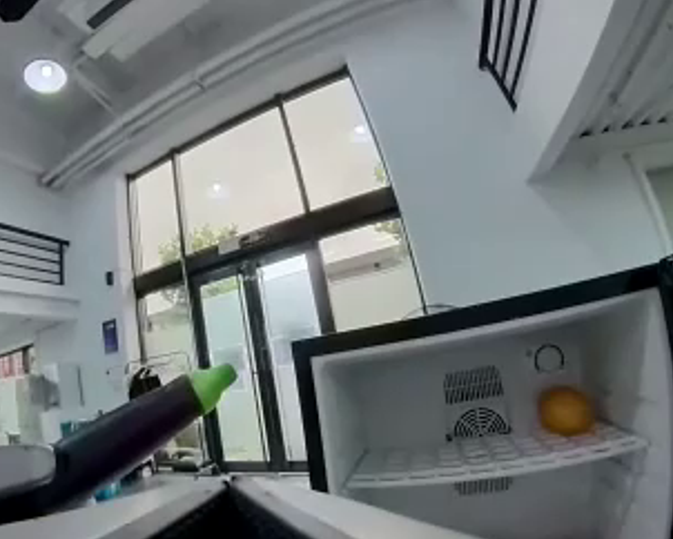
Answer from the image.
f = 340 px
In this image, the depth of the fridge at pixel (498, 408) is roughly 49.2 cm.
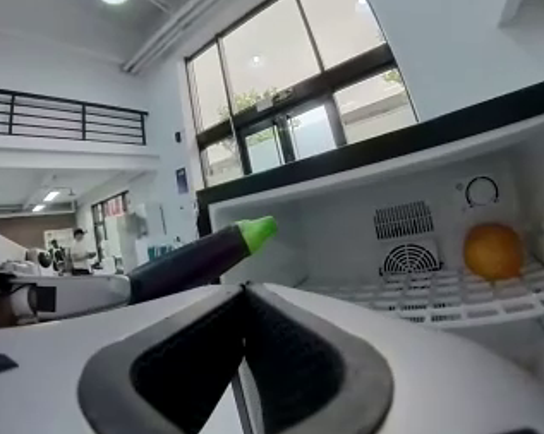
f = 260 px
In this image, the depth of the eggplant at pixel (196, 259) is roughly 19.3 cm.
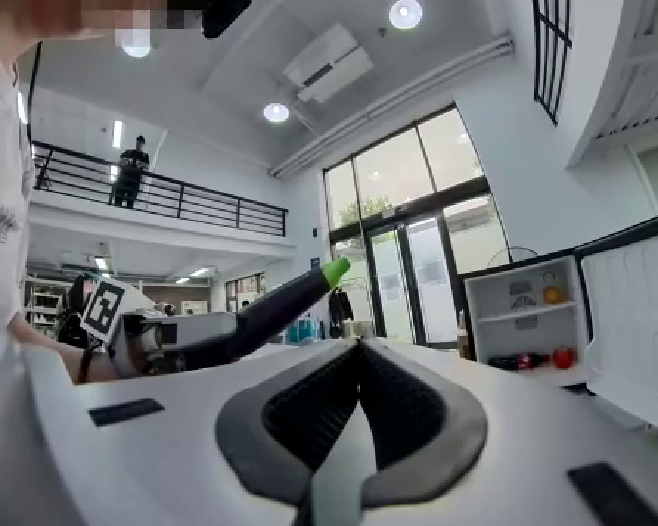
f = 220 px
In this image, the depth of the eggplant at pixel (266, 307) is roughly 21.1 cm.
